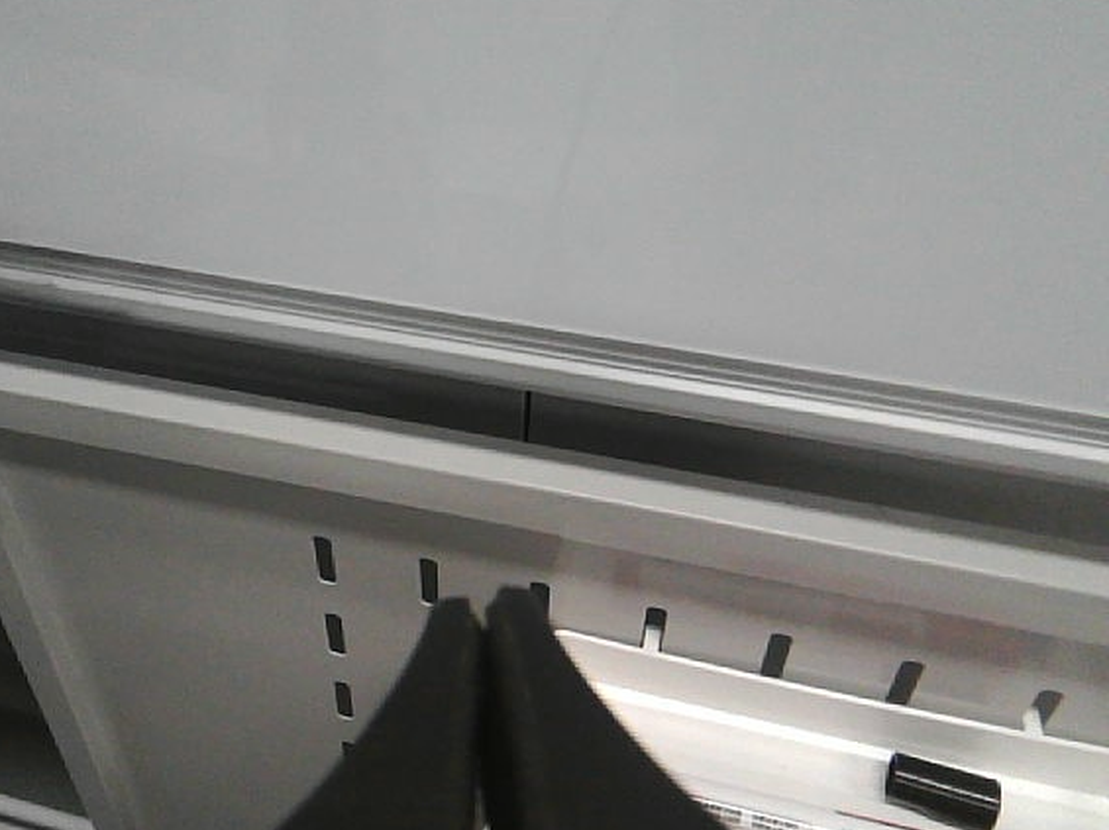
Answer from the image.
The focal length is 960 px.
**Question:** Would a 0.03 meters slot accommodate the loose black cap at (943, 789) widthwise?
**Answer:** Yep

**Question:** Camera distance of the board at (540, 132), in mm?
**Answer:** The estimated depth of the board at (540, 132) from the camera is 232 millimeters.

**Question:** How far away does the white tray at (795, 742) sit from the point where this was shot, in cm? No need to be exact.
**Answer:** The distance between the lens and the white tray at (795, 742) is 33 centimeters.

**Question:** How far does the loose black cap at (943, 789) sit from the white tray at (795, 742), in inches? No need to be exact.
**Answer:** The estimated distance from the loose black cap at (943, 789) to the white tray at (795, 742) is 2 inches.

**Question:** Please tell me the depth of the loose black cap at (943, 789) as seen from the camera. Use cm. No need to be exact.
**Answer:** Looking through the camera, the loose black cap at (943, 789) is about 31 centimeters away.

